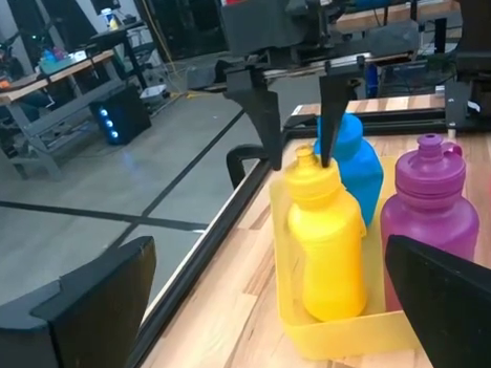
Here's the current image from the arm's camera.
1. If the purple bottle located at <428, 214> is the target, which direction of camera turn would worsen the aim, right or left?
left
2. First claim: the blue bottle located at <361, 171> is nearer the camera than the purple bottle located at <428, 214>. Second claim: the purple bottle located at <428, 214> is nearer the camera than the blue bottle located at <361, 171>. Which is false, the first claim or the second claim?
the first claim
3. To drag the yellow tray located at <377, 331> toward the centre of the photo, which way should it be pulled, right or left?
left
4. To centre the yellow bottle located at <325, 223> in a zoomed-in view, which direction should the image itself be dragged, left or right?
left
